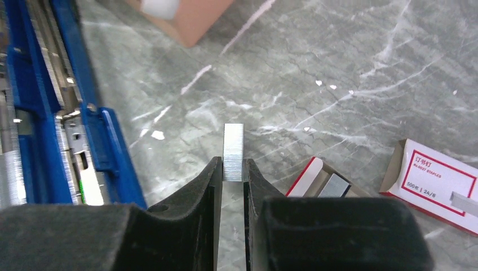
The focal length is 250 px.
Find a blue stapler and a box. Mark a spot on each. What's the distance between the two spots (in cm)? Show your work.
Blue stapler: at (67, 166), depth ≈ 14.7 cm
Box: at (429, 179), depth ≈ 15.5 cm
Gap in the image plane ≈ 22.6 cm
Depth gap = 15.5 - 14.7 = 0.8 cm
Total distance = sqrt(gap in the image plane^2 + depth gap^2) = sqrt(22.6^2 + 0.8^2) = 22.6 cm
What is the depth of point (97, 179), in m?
0.145
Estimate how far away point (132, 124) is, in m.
0.176
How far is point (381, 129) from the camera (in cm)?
17.1
